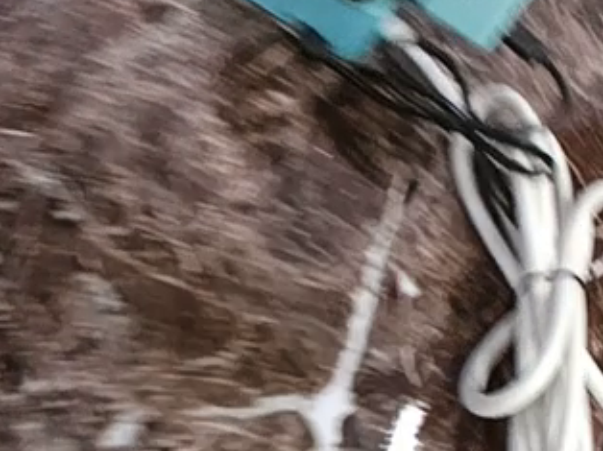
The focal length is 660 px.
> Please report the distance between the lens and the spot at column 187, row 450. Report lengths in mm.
Approximately 191 mm.
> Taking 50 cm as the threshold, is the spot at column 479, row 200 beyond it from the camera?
no
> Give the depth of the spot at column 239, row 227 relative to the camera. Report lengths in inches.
About 9.1 in from the camera.
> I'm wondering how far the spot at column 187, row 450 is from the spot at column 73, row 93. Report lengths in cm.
roughly 14.0 cm
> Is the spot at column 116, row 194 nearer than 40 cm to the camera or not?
yes
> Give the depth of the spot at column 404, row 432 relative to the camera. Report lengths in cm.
21.3 cm.
